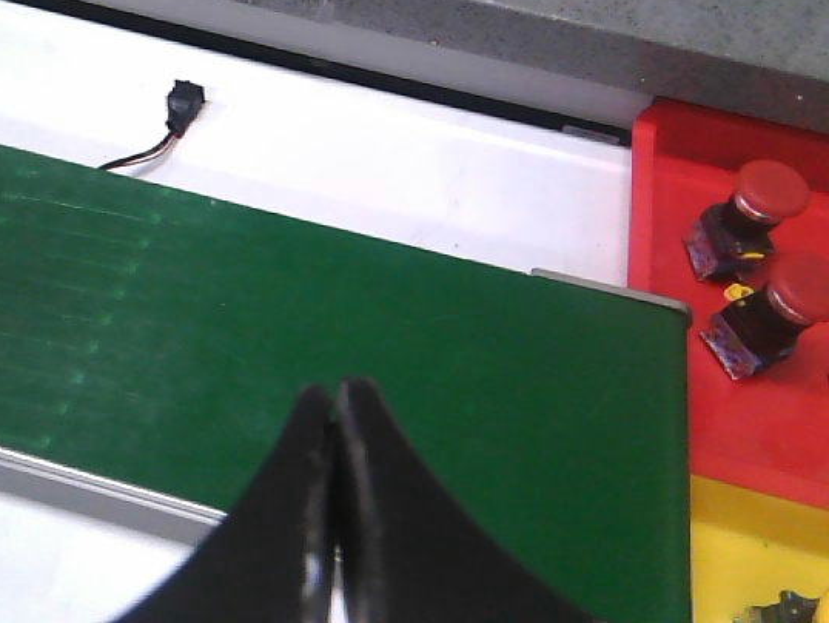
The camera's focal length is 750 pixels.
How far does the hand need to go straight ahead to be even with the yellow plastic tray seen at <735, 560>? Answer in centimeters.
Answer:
17.8 cm
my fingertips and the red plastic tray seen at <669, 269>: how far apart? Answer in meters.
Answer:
0.388 m
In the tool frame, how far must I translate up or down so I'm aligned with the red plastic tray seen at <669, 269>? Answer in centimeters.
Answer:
Down: 10.6 cm
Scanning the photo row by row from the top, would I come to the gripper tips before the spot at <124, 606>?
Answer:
Yes
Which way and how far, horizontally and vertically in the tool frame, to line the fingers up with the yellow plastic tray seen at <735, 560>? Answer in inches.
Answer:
Right: 7.3 in / down: 7.7 in
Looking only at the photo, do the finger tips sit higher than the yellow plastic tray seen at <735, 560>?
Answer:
Yes
